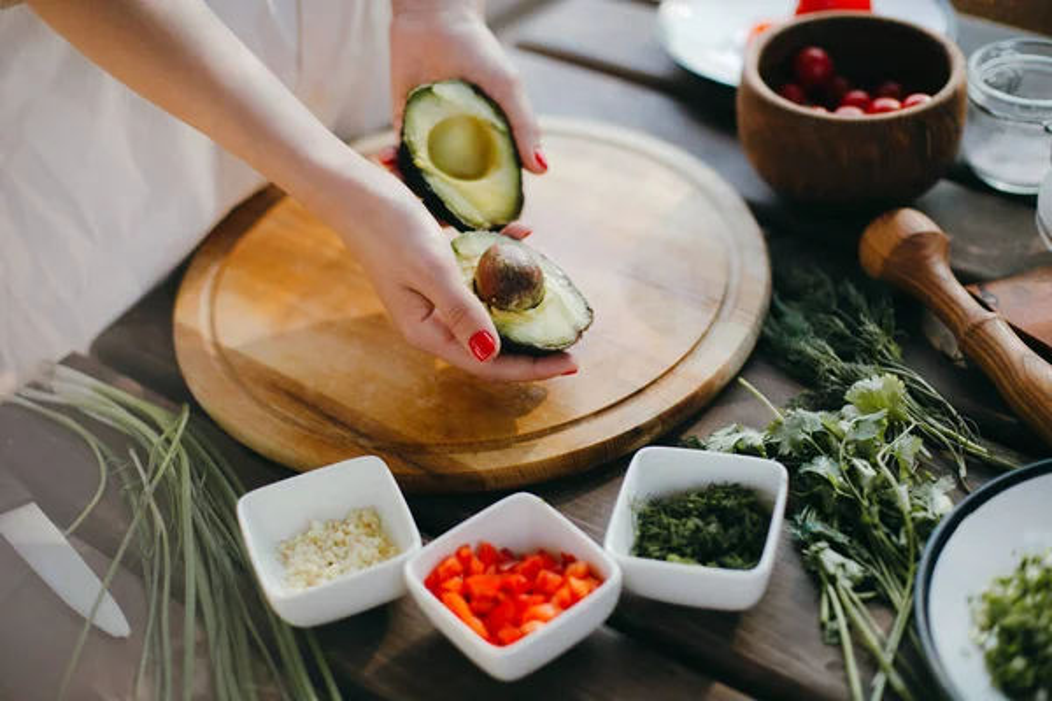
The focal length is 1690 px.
how far away is the round wooden cutting board at column 433, row 414 from the camera in this shot
=> Approx. 100.7 centimetres.
how far away is the wooden bowl at column 852, row 141 from the camera in this shot
=> Approx. 105.7 centimetres.
how far away is the minced garlic in bowl at column 335, row 549 from the camera in this shot
=> Approx. 91.2 centimetres.
